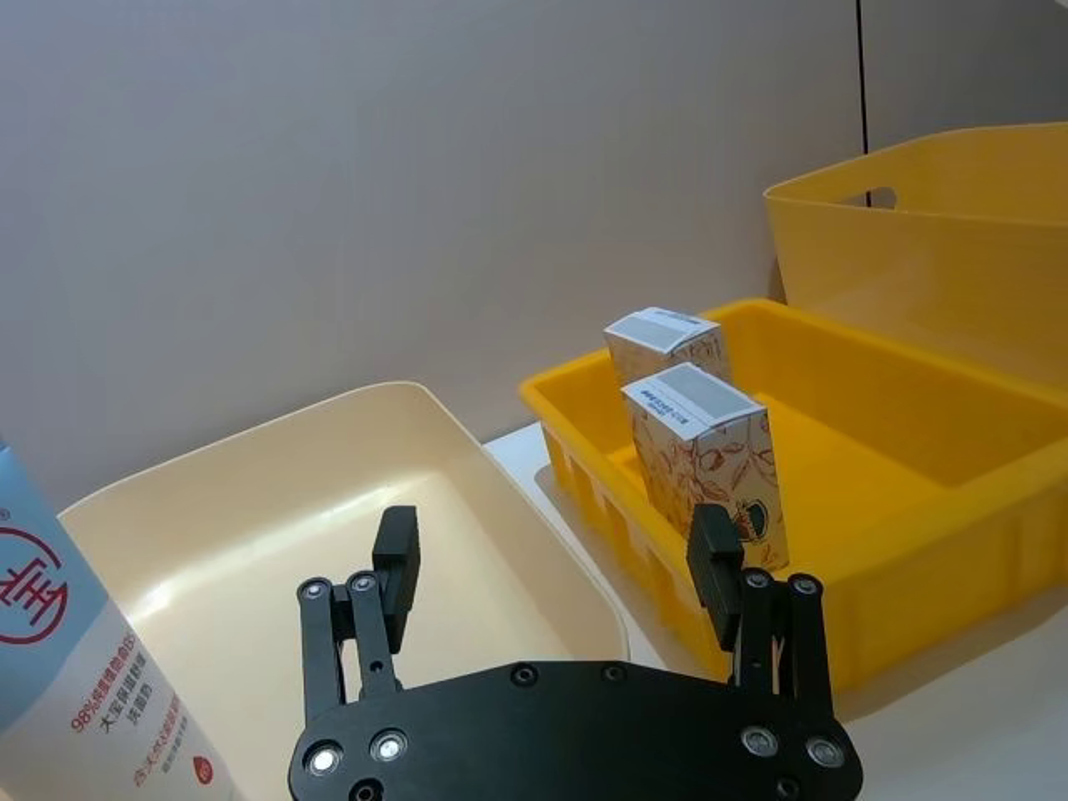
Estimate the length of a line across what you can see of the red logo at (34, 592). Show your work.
Real size ≈ 3.4 cm
Edge pixels: (34, 536), (34, 641)
Size in the image = 641 - 536 = 105 px
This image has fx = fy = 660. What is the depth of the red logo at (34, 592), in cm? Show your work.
Depth = focal length × real size / size in the image = 660 × 3.4 / 105 = 21.4 cm
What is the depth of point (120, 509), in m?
0.414
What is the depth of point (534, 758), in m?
0.114
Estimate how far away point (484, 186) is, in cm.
45.7
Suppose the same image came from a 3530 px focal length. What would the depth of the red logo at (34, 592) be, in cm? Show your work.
Depth = focal length × real size / size in the image = 3530 × 3.4 / 105 = 114.3 cm
